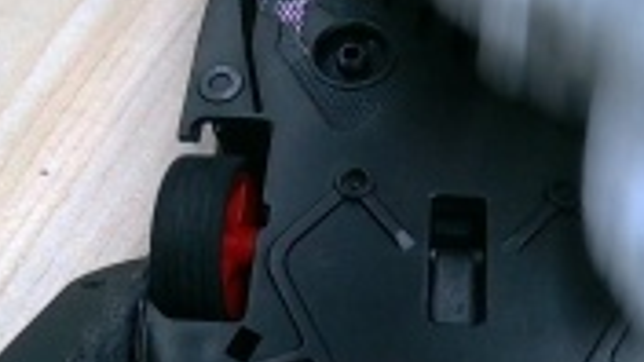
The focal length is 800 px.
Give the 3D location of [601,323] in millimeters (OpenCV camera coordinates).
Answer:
(27, 14, 74)

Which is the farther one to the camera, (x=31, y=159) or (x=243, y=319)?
(x=31, y=159)

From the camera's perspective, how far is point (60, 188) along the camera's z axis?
0.13m

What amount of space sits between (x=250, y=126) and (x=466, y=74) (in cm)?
2.4

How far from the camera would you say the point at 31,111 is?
13.7cm

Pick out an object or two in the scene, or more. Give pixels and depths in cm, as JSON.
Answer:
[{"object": "upturned computer mouse", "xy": [415, 312], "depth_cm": 7.5}, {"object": "red wheel", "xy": [221, 239], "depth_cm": 8.0}]

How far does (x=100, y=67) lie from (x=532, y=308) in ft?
0.31

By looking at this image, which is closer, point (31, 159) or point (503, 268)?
point (503, 268)

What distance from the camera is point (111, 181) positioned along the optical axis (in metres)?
0.13

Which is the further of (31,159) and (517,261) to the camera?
(31,159)

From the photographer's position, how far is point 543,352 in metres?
0.07

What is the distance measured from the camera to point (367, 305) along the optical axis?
0.249 ft

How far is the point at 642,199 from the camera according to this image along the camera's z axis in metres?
0.07

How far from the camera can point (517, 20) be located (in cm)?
7.4

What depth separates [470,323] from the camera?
2.92 inches

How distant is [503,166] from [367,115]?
0.01 metres

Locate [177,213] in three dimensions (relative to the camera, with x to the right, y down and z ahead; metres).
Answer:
(-0.014, 0.003, 0.081)
